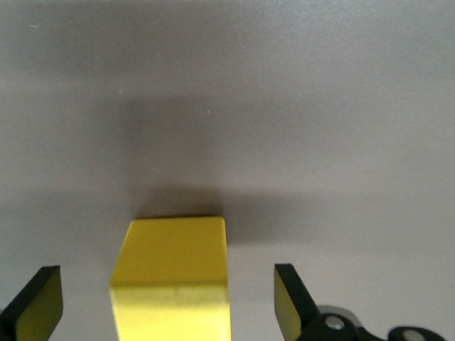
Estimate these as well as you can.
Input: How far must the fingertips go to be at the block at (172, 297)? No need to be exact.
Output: 2 centimetres
